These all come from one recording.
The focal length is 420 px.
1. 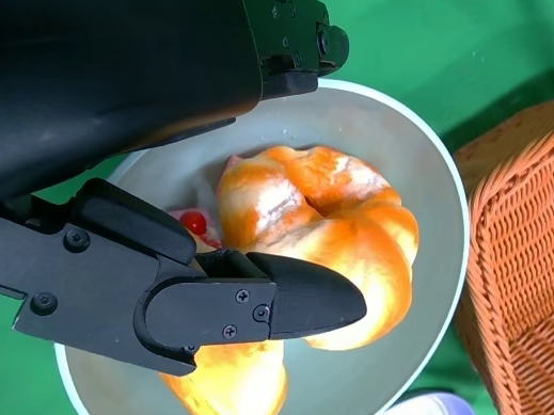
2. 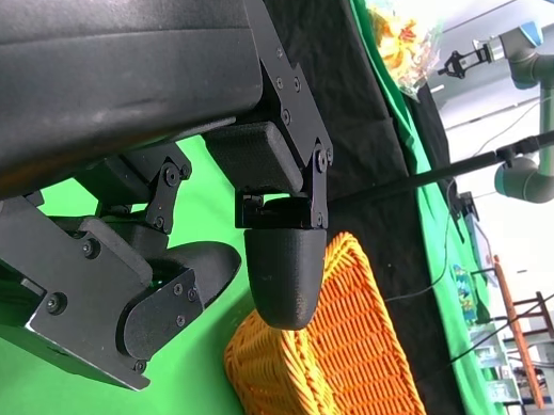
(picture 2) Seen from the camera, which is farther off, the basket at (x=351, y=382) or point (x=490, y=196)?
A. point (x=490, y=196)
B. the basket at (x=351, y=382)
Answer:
A
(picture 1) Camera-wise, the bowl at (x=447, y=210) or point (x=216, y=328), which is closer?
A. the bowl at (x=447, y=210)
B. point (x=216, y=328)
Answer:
B
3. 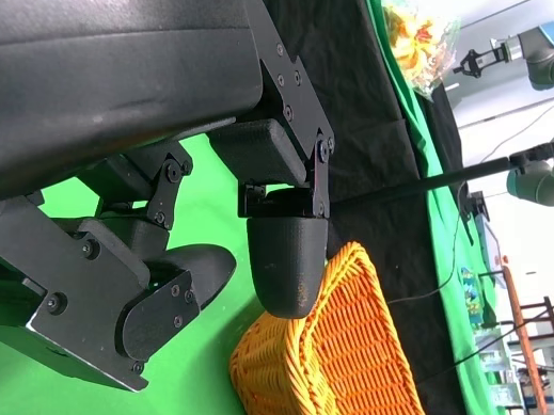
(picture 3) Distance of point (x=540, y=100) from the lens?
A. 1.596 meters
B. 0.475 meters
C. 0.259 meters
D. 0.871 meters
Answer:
A
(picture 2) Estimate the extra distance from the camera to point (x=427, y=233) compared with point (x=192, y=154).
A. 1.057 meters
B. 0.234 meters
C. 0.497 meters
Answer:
C
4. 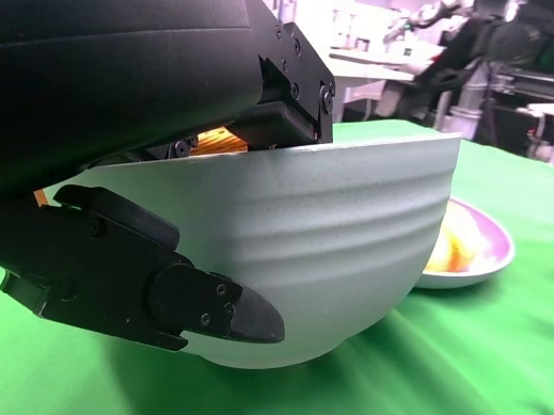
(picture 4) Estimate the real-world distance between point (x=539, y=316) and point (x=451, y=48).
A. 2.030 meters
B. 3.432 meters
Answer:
A
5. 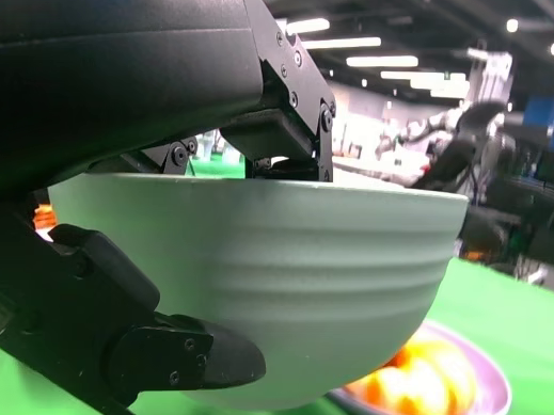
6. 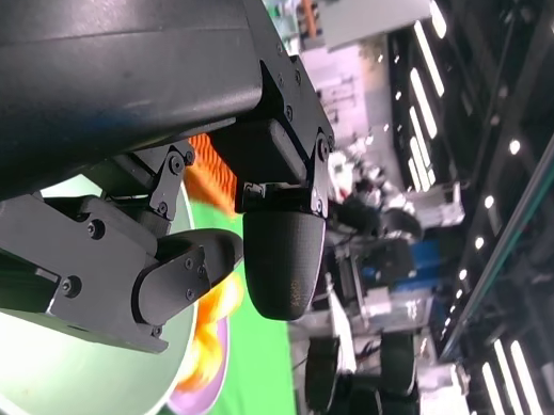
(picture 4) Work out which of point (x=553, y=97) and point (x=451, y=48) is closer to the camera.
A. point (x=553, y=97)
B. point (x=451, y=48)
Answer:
B
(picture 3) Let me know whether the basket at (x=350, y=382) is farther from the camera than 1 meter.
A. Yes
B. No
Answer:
B
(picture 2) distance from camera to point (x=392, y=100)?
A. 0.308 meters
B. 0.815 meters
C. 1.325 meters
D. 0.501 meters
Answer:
B
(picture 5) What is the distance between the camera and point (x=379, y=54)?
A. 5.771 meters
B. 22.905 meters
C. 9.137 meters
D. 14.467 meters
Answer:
A
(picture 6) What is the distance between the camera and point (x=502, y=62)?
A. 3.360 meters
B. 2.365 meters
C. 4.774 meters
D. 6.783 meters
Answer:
C
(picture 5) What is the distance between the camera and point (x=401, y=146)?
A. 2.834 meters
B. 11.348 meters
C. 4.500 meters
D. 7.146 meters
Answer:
A
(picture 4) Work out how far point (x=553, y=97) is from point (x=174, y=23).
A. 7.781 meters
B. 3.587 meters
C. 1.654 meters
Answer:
B
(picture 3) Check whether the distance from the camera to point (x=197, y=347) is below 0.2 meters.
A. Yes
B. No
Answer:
B
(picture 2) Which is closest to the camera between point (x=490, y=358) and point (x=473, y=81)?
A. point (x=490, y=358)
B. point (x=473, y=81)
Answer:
A
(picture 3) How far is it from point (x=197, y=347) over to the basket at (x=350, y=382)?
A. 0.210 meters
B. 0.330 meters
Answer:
A
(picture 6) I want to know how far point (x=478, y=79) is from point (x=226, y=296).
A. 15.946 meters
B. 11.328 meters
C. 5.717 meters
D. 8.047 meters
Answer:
C
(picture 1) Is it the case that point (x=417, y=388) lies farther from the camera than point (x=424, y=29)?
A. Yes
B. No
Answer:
A
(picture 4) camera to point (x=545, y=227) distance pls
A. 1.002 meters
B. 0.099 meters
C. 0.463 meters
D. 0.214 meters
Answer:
C
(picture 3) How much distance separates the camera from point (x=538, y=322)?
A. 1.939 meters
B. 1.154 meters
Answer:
B
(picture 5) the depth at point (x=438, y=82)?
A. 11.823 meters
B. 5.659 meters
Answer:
B
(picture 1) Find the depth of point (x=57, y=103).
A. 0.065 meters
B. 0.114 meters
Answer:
A
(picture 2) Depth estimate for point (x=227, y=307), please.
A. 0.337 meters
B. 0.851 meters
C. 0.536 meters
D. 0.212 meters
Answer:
A
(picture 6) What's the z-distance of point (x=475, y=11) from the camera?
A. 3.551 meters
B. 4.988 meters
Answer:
B
